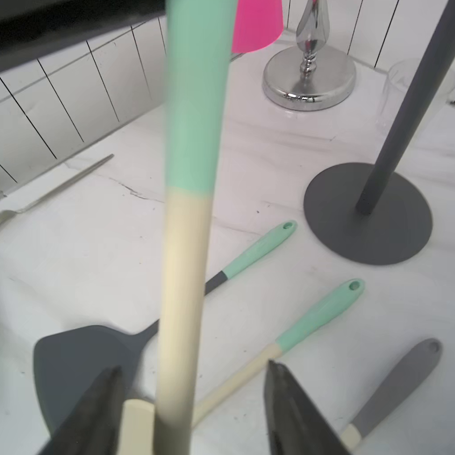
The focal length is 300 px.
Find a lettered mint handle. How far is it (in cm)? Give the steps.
Position in the image: (348, 292)
Edge pixels: (279, 346), (363, 281)
Span in the image = sqrt((363 - 279)**2 + (346 - 281)**2) = 106 px
Real span ~ 11.2 cm
Distance from the camera = focal length * real span / span in the image = 300 * 11.2 / 106 = 31.7 cm
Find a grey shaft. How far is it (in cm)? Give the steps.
Position in the image: (419, 362)
Edge pixels: (357, 429), (438, 341)
Span in the image = sqrt((438 - 357)**2 + (429 - 341)**2) = 120 px
Real span ~ 11.1 cm
Distance from the camera = focal length * real span / span in the image = 300 * 11.1 / 120 = 27.8 cm
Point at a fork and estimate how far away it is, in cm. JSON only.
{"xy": [2, 217], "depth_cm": 46.3}
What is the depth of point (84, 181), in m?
0.480
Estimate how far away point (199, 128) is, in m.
0.069
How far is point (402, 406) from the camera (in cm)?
26.1
